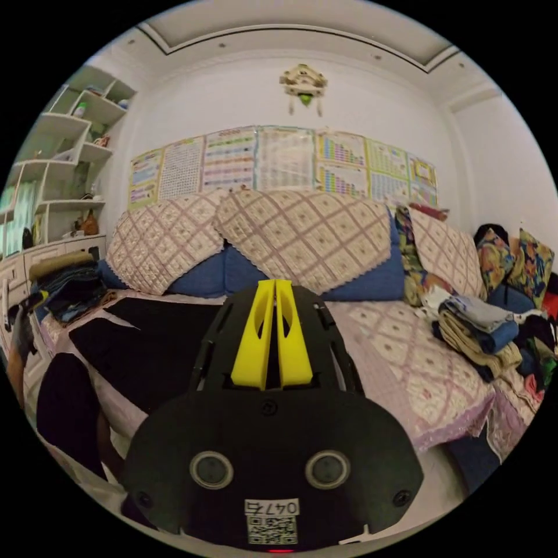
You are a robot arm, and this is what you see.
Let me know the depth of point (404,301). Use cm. 94 centimetres.
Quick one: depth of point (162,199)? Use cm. 124 centimetres.
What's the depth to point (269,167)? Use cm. 124 centimetres.
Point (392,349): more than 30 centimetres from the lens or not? Yes.
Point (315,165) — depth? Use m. 1.23 metres.
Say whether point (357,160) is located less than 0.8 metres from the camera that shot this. No.
